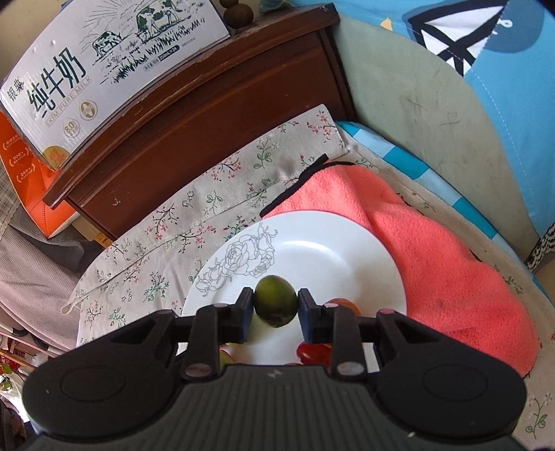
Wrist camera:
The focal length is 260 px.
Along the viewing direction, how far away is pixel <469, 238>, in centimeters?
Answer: 18.0
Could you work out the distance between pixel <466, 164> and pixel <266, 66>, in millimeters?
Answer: 252
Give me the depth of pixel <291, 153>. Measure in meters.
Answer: 0.330
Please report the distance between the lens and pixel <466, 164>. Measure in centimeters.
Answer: 18.3
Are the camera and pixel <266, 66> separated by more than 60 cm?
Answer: No.
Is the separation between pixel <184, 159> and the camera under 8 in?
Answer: No.
